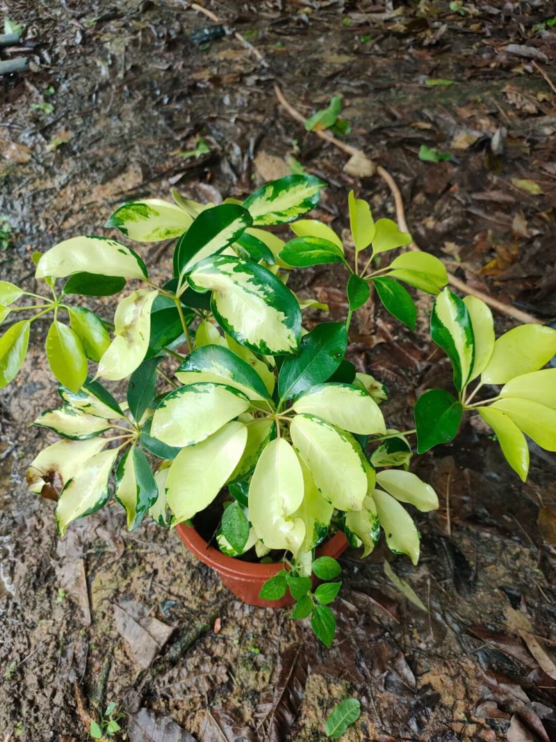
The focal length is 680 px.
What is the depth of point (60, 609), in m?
1.00
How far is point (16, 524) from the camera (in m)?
1.09
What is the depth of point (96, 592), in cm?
101.4
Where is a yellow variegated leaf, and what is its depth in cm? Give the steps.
Position in the image: (277, 497)
Endpoints: (276, 441), (279, 547)
Apparent size = √((279 - 276)² + (547 - 441)²) = 106 px
Actual size ≈ 9.5 cm
Distance from the camera = focal length × actual size / apparent size = 680 × 9.5 / 106 = 60.9 cm
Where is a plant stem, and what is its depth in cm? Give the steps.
Position in the image: (183, 323)
Endpoints: (176, 296), (190, 352)
Apparent size = √((190 - 176)² + (352 - 296)²) = 58 px
Actual size ≈ 5.4 cm
Distance from the camera = focal length × actual size / apparent size = 680 × 5.4 / 58 = 63.3 cm
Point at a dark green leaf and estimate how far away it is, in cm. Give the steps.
Position in the image: (226, 363)
Endpoints: (190, 354), (267, 391)
Apparent size = √((267 - 190)² + (391 - 354)²) = 85 px
Actual size ≈ 8.0 cm
Distance from the camera = focal length × actual size / apparent size = 680 × 8.0 / 85 = 64.0 cm
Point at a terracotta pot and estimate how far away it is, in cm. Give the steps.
Position in the image: (248, 571)
Endpoints: (189, 550), (339, 555)
Apparent size = √((339 - 189)² + (555 - 550)²) = 150 px
Actual size ≈ 18.7 cm
Distance from the camera = focal length × actual size / apparent size = 680 × 18.7 / 150 = 84.8 cm
